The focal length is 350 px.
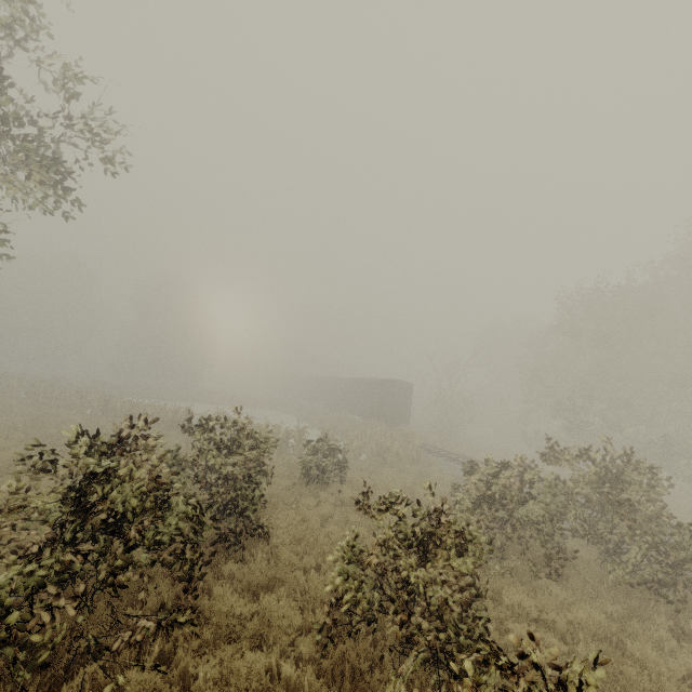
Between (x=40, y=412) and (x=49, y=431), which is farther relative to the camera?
(x=40, y=412)

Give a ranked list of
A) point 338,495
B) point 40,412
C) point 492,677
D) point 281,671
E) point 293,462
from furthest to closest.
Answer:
point 40,412
point 293,462
point 338,495
point 281,671
point 492,677

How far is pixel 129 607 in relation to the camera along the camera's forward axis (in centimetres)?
554

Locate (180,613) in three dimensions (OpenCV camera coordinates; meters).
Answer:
(-2.25, 3.63, 4.69)

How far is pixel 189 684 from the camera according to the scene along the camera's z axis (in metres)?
4.42

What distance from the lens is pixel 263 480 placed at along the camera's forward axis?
800 centimetres

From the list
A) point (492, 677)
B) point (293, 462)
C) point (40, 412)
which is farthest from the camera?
point (40, 412)

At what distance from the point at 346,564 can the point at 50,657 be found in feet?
12.1

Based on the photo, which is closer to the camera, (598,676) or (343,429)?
(598,676)

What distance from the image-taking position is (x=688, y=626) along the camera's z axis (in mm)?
6793

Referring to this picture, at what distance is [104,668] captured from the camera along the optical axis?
4375 mm

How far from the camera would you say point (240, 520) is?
7551 millimetres

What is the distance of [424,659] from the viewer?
390 centimetres

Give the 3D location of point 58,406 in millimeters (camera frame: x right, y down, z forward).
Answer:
(-20185, 4219, 24328)

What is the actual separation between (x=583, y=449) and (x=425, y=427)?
102 ft

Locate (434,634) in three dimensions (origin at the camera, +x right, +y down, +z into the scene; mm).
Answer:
(1074, 3513, 4219)

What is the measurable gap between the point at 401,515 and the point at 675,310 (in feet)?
85.8

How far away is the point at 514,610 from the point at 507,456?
23.3 m

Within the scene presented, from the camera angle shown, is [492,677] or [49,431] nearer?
[492,677]

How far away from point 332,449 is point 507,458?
66.0ft

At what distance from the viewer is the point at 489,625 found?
427cm
